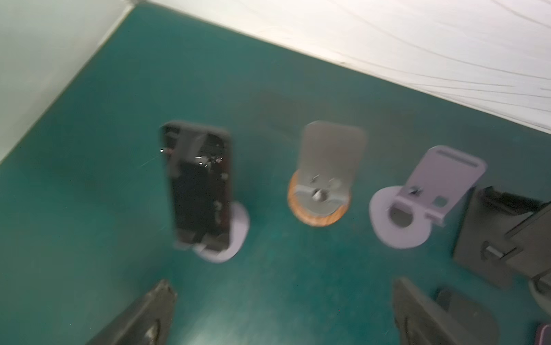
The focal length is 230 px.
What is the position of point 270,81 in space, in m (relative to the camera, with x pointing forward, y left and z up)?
(0.441, 0.009, 0.165)

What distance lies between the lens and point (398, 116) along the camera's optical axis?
0.40 meters

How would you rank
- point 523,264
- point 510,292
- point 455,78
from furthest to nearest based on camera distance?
point 455,78, point 510,292, point 523,264

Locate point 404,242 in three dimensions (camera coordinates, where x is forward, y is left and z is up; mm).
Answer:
(334, -183, -92)

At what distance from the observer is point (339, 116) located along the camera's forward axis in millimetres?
408

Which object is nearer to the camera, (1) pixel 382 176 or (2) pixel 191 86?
(1) pixel 382 176

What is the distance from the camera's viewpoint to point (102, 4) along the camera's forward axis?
47.5 cm

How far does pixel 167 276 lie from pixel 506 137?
22.32 inches

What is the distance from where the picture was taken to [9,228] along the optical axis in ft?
1.21

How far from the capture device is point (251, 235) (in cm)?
34.8

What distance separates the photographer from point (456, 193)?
0.26m

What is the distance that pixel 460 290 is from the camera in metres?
0.31

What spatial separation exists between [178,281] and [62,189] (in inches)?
10.30

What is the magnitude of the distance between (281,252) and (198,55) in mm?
401

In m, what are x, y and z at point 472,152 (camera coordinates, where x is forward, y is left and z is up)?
(0.374, -0.315, 0.031)

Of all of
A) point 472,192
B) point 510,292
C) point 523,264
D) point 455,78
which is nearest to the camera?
point 523,264

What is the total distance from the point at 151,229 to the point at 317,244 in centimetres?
25.5

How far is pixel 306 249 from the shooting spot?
338mm

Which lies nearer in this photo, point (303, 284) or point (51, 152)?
point (303, 284)

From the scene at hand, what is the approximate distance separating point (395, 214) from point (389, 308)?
118 mm

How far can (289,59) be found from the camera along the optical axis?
1.500ft

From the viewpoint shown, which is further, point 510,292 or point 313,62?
point 313,62

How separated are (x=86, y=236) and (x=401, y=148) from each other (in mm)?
521
